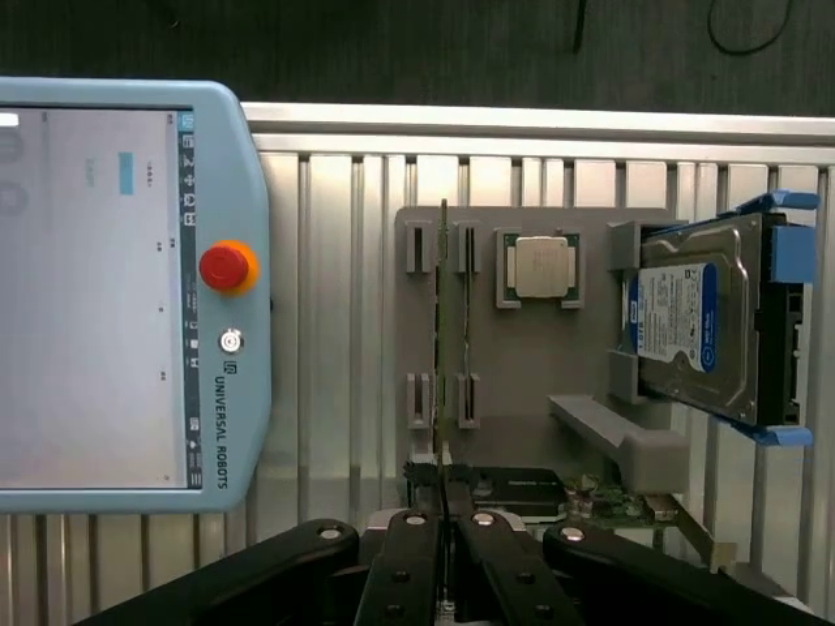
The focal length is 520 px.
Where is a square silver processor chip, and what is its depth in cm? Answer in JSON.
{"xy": [542, 269], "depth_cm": 36.9}
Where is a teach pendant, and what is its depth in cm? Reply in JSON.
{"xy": [116, 301], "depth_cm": 35.0}
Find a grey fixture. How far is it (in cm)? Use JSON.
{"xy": [522, 378], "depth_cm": 38.6}
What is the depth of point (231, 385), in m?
0.351
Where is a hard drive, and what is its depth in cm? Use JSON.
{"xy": [703, 326], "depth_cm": 27.8}
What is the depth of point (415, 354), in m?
0.383
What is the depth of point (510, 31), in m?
1.236
